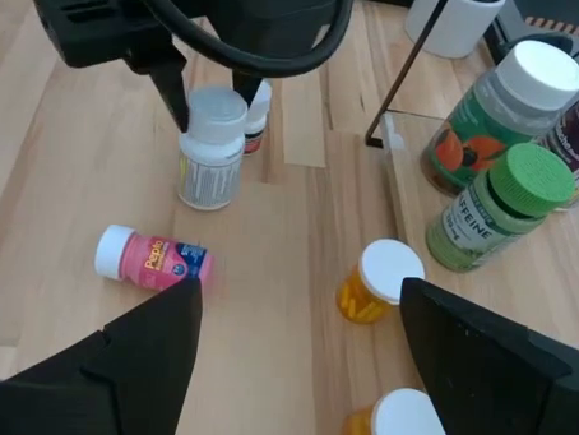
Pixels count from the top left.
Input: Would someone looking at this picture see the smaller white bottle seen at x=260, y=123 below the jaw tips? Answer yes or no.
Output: No.
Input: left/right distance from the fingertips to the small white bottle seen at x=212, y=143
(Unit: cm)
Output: 5 cm left, approximately.
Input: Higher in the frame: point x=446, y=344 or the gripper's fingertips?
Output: In the frame, the gripper's fingertips appear higher than point x=446, y=344.
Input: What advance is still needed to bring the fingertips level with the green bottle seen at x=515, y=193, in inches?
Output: 5 in more.
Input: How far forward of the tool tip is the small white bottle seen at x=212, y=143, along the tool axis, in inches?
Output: About 8 in along the axis.
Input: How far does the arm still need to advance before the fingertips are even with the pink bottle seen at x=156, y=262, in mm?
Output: Approx. 158 mm.
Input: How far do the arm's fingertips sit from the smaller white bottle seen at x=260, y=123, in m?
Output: approx 0.27 m
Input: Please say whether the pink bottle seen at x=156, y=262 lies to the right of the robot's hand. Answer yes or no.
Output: No
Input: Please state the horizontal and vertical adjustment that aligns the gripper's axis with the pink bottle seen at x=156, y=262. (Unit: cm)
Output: You'd move 9 cm left and 7 cm down.
